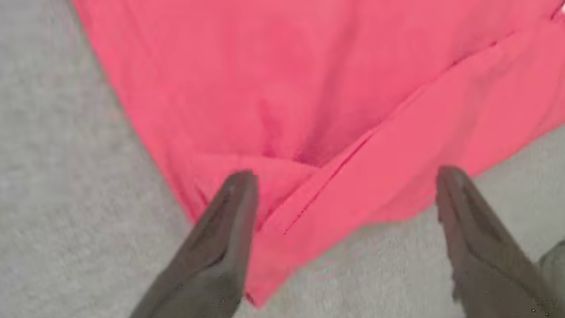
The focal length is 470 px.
closest between point (x=378, y=243) and point (x=267, y=243): point (x=267, y=243)
larger camera distance point (x=464, y=3) or point (x=315, y=233): point (x=464, y=3)
depth reading for point (x=408, y=314) (centimeters): 26.7
point (x=464, y=3) to point (x=18, y=251) straight line (centimeters): 22.4
point (x=71, y=127) camera depth (centimeters): 16.3
depth at point (x=18, y=251) (centimeters): 16.2
